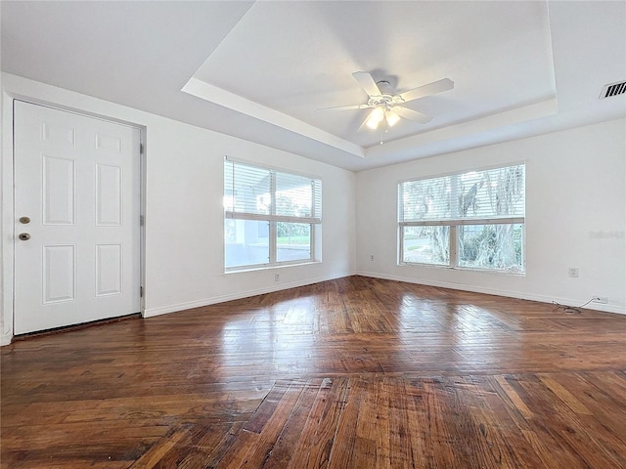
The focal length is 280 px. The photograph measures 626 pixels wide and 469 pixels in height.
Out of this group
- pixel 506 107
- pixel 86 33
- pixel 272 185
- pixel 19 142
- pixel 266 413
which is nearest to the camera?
pixel 266 413

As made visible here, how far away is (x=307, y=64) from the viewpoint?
8.07ft

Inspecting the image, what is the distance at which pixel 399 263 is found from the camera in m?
5.38

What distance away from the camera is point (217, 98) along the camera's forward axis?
289cm

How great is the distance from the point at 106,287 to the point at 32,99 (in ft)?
6.09

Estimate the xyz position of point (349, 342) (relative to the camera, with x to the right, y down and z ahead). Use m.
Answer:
(0.32, 0.94, 2.43)

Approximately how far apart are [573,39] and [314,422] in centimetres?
296

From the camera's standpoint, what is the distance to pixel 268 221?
4461 mm

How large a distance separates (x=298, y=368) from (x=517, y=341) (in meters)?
1.94

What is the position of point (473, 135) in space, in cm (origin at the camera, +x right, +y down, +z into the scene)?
(219, -135, 380)

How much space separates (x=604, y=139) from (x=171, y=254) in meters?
5.38

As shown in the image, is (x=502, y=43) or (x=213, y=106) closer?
(x=502, y=43)

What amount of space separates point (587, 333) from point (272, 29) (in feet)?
12.5

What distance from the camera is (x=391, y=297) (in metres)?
4.06

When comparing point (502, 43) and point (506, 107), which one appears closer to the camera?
point (502, 43)

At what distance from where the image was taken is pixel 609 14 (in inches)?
66.7

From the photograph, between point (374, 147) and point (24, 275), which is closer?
point (24, 275)

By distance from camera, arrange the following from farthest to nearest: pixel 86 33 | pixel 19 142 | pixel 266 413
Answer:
1. pixel 19 142
2. pixel 86 33
3. pixel 266 413

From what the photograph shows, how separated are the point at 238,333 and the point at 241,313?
2.21 ft

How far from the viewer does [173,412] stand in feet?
4.87

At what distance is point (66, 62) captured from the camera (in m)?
2.19

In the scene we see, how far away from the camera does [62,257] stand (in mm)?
2697

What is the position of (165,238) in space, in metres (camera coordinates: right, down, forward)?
(-1.73, 0.05, 3.28)
